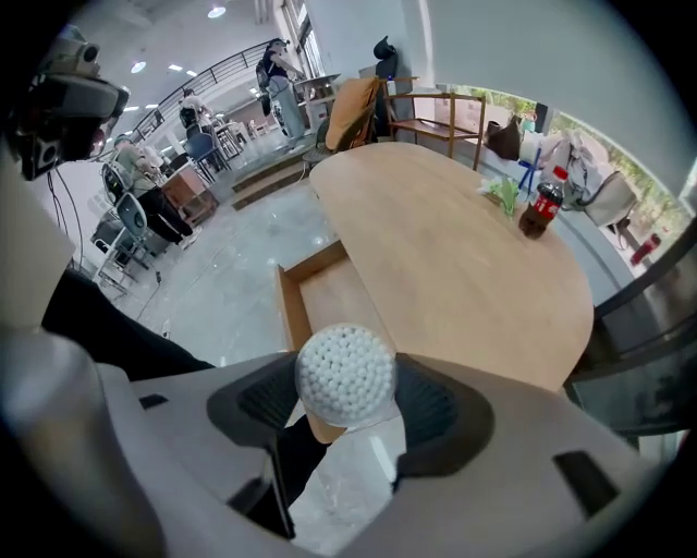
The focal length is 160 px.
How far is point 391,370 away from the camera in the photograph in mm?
87

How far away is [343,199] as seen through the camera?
0.430 metres

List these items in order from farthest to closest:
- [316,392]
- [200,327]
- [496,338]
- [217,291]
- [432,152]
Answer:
1. [217,291]
2. [200,327]
3. [432,152]
4. [496,338]
5. [316,392]

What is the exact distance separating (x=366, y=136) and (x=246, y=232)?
3.984ft

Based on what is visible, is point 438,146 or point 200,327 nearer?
point 200,327

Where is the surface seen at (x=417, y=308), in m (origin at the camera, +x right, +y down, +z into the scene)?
(0.103, 0.052, 0.233)

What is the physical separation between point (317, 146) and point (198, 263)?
4.912 ft

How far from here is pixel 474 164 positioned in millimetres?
761

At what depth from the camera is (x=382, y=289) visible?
262 millimetres

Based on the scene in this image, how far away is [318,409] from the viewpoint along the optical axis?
0.264 ft

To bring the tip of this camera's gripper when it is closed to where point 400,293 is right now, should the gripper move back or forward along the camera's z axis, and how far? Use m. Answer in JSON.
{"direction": "forward", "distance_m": 0.146}

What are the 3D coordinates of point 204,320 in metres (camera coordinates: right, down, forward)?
(-0.980, 0.316, 0.877)

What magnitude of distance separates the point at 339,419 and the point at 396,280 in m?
0.219

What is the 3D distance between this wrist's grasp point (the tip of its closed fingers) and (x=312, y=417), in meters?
0.223

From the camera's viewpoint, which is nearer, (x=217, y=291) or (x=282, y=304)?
(x=282, y=304)

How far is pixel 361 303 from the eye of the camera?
0.385 metres

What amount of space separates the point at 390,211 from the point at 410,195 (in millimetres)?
87

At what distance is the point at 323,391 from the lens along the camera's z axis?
0.083 m

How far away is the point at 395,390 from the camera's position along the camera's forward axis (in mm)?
84

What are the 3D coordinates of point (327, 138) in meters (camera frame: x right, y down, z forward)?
(-0.152, -0.944, 0.950)

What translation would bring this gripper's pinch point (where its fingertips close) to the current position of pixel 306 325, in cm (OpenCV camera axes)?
(-9.4, 6.8, 26.8)

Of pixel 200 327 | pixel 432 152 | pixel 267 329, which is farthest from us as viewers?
pixel 200 327

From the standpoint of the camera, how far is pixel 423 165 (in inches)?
18.73

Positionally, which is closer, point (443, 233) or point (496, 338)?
point (496, 338)

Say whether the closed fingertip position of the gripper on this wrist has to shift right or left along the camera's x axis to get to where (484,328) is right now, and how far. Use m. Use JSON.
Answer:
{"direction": "right", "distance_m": 0.204}

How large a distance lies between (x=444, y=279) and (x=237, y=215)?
79.43 inches

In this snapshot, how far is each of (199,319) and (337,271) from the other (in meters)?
1.145
